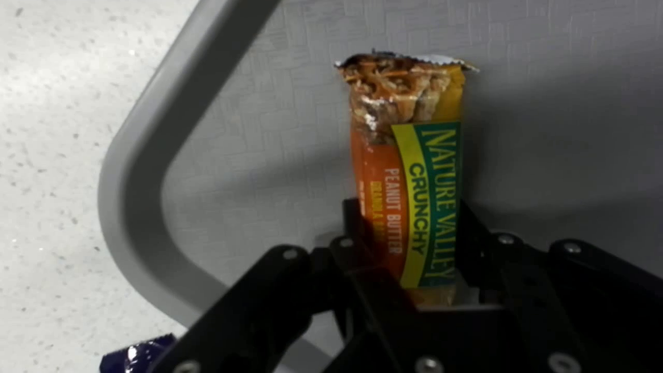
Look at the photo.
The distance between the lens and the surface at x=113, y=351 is 7.9 inches.
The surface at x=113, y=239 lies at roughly 6.5 inches from the camera.
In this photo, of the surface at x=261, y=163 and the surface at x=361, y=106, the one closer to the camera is the surface at x=361, y=106.
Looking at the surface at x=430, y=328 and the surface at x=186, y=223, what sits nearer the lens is the surface at x=430, y=328.
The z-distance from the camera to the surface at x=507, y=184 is 6.6 inches.
